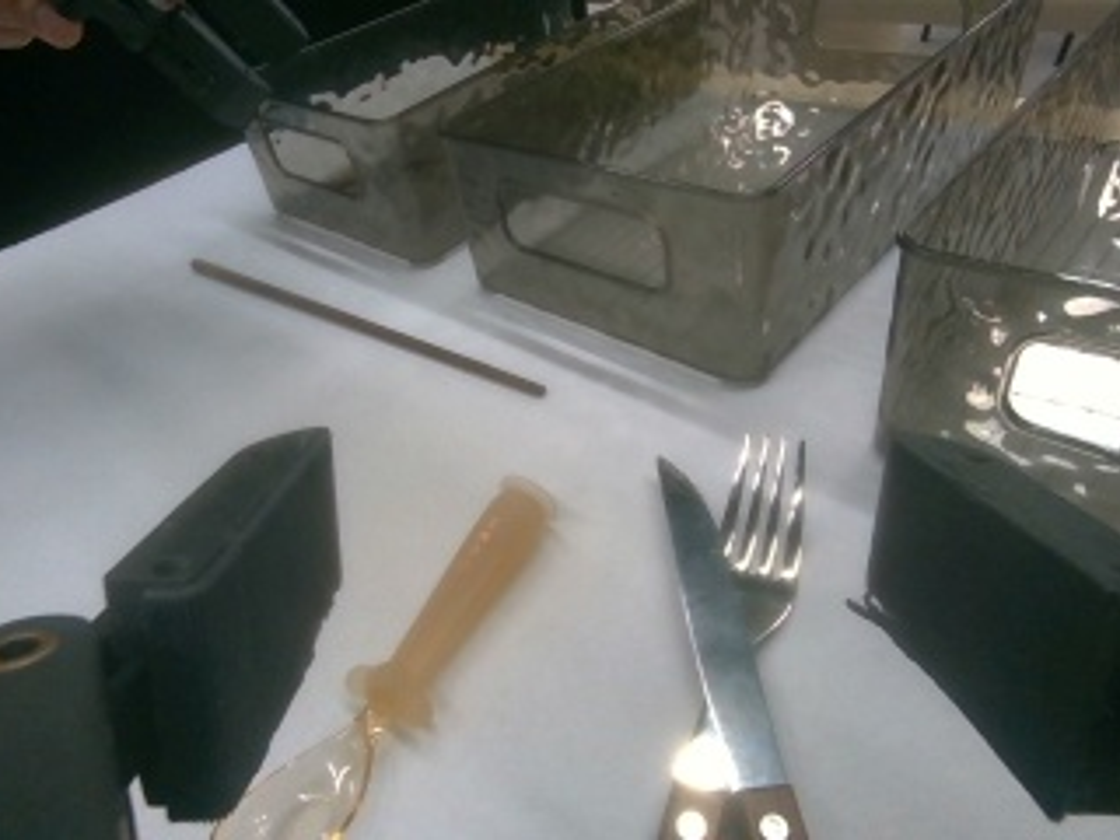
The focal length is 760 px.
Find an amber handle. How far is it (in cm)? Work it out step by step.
Pixel: (502, 544)
Edge pixels: (378, 712), (548, 499)
Apparent span = sqrt((548 - 378)^2 + (712 - 499)^2) = 273 px
True span ≈ 8.3 cm
Depth = focal length * true span / apparent span = 760 * 8.3 / 273 = 23.1 cm
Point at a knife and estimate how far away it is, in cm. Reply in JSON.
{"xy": [743, 806], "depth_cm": 16.4}
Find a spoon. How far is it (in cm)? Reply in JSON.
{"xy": [302, 806], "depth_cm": 19.0}
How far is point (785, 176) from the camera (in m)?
0.234
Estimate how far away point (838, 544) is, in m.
0.223
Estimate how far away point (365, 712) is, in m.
0.203
